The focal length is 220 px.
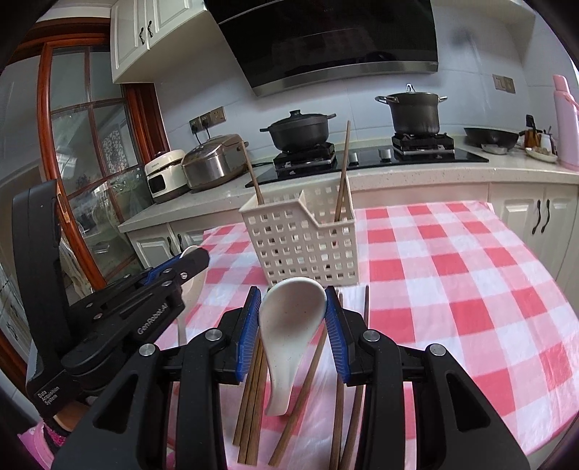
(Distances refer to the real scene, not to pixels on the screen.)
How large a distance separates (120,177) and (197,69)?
84.4 centimetres

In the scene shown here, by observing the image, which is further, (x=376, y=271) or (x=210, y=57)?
(x=210, y=57)

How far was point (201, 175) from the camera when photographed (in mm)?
880

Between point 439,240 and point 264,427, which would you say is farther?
point 439,240

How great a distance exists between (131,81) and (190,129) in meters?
0.571

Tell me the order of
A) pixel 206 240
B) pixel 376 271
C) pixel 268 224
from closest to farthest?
pixel 268 224, pixel 376 271, pixel 206 240

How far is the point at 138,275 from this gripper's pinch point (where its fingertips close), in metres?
0.127

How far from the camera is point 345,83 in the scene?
873 millimetres

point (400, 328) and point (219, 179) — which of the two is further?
point (219, 179)

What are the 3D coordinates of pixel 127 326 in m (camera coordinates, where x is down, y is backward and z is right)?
(0.043, -0.083, -0.081)

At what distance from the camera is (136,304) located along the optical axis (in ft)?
0.331

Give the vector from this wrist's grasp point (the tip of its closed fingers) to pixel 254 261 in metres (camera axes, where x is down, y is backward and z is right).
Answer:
(0.011, -0.332, -0.077)

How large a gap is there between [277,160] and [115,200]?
1013 millimetres

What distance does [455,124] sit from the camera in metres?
0.804

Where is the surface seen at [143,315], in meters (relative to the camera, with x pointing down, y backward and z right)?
(0.040, -0.094, -0.077)

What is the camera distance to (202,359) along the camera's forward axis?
0.203 ft

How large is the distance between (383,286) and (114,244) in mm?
1429

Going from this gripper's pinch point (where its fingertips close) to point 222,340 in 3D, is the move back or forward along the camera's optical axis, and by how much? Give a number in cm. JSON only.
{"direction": "back", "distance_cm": 5.7}

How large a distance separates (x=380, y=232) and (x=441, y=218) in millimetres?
159

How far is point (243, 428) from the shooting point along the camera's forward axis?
15.8cm

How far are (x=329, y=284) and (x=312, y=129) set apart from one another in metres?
0.604

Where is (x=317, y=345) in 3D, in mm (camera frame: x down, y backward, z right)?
(127, -244, 31)

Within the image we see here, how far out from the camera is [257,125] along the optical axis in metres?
1.091

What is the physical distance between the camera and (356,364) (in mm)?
64

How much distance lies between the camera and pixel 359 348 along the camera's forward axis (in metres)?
0.071

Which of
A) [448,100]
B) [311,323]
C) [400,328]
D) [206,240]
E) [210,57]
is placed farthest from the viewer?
[210,57]

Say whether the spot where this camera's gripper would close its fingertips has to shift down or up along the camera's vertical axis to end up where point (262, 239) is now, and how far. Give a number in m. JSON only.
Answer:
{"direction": "up", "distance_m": 0.035}
